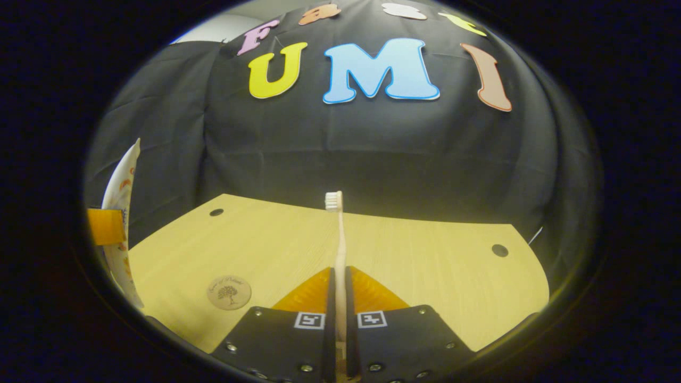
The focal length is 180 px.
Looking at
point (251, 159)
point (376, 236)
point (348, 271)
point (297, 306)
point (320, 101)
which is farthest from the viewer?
point (251, 159)

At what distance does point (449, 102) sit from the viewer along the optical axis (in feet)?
1.043

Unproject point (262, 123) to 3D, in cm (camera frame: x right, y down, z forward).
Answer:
(-31.7, -32.9, 57.2)

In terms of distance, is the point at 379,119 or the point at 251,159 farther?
the point at 251,159

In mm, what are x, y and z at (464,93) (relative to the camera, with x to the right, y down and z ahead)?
(335, -315, 283)

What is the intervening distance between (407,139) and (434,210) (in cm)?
25.0

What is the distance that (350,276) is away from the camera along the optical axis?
122 millimetres

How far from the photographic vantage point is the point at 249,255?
0.307 metres

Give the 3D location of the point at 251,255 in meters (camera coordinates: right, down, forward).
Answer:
(-0.192, 0.143, 0.308)

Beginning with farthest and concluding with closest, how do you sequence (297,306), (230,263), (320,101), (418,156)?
(320,101) → (418,156) → (230,263) → (297,306)

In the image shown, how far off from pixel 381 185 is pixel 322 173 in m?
0.195

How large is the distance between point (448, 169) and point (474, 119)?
188 millimetres

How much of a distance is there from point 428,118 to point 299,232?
1.549 ft

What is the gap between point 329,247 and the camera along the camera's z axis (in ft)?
1.136

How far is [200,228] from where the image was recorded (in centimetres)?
37.9

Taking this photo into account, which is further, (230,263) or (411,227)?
(411,227)

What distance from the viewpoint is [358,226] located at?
1.381 feet

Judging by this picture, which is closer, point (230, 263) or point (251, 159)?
point (230, 263)

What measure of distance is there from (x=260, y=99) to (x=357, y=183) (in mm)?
555

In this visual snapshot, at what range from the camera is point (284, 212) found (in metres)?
0.502

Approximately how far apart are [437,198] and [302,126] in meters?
0.497

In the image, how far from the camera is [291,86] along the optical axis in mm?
479

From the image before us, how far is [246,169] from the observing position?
2.232 feet
